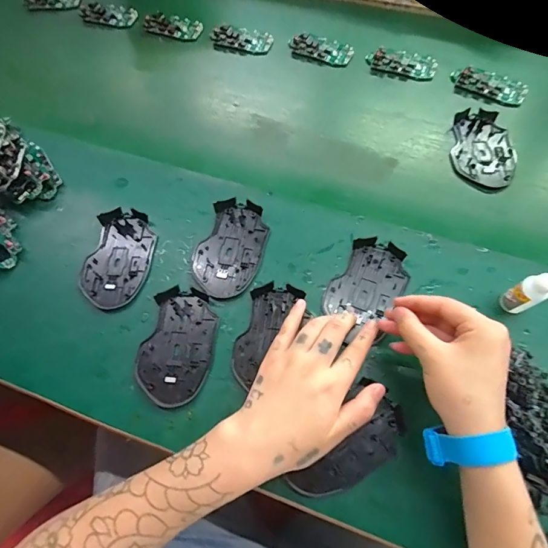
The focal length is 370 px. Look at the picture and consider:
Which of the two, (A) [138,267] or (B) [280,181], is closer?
(A) [138,267]

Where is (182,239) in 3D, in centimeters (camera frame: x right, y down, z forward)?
(-10.6, -4.0, 43.5)

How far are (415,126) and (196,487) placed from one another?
48.6 centimetres

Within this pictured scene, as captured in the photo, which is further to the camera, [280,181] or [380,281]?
[280,181]

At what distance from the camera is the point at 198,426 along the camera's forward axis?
1.158 feet

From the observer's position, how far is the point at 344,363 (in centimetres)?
32.2

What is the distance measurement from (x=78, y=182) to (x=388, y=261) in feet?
1.287

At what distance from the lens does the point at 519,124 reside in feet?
1.599

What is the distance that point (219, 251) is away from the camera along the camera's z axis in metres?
0.422

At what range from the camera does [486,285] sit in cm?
39.1

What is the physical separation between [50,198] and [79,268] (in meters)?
0.113

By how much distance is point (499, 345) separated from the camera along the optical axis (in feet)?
0.921

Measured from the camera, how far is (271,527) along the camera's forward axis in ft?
1.407

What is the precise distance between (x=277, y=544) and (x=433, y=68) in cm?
65.3

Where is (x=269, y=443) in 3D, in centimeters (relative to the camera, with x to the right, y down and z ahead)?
(-0.4, 13.2, 29.0)

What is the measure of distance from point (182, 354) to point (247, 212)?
175mm

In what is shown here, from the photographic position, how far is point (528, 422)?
33.5cm

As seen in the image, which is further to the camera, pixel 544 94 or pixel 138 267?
pixel 544 94

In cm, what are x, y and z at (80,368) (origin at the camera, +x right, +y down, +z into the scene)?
(-19.6, 9.6, 37.8)

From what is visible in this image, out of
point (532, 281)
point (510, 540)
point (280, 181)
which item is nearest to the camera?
point (510, 540)

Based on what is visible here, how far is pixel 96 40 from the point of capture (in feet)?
2.030

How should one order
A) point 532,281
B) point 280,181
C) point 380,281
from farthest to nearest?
point 280,181, point 380,281, point 532,281

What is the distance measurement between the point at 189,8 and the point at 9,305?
1.803ft
